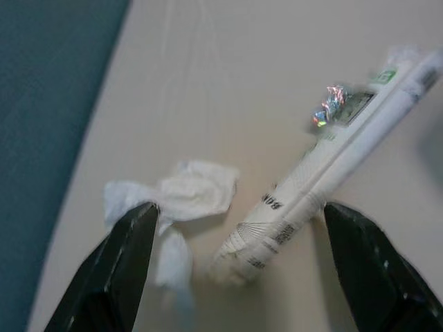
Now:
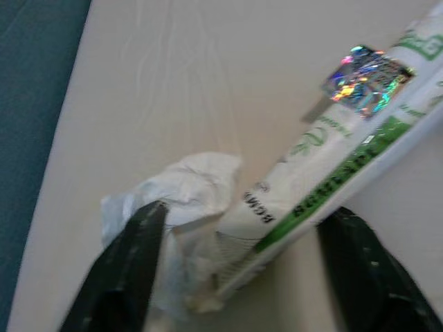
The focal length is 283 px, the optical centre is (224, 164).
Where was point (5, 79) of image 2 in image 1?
[47, 92]
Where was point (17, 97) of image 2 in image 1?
[55, 107]
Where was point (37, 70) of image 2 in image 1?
[72, 86]
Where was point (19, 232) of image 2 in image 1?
[47, 224]
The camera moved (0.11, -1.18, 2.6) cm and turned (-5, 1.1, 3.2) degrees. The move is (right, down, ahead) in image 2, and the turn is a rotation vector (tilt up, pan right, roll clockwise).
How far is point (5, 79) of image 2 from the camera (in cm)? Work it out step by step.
Match in image 1: (47, 92)
Lens distortion: small
Corrected for the turn = (47, 92) rotated by (5, -1.1, -3.2) degrees = (30, 75)
Parallax in x = 30 - 5 = 25 px
Pixels from centre = 30 - 224 = -194 px
Depth = (focal length * move right - pixels from centre * move ahead) / parallax = (283 * 0.11 - (-194) * 2.6) / 25 = (31.13 - (-504.4)) / 25 = 535.53 / 25 = 21.4 cm
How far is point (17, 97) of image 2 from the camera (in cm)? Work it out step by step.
Match in image 1: (55, 107)
Lens distortion: small
Corrected for the turn = (55, 107) rotated by (5, -1.1, -3.2) degrees = (40, 90)
Parallax in x = 40 - 17 = 23 px
Pixels from centre = 40 - 224 = -184 px
Depth = (focal length * move right - pixels from centre * move ahead) / parallax = (283 * 0.11 - (-184) * 2.6) / 23 = (31.13 - (-478.4)) / 23 = 509.53 / 23 = 22.2 cm
